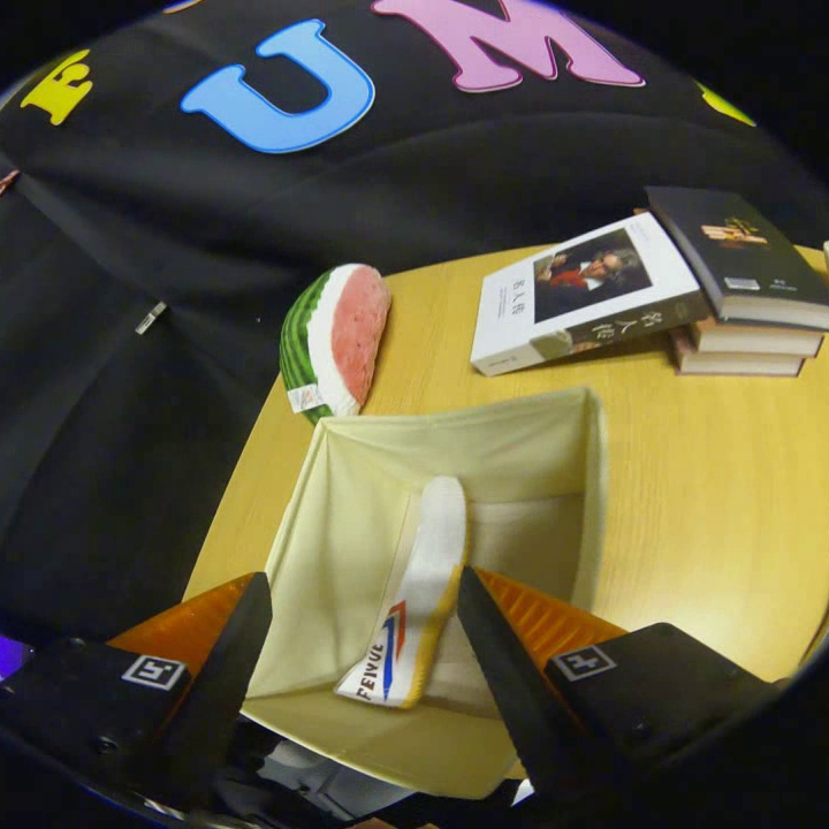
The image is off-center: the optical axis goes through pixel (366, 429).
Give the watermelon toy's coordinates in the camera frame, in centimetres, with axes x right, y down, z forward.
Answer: (-3.9, -18.4, 50.8)
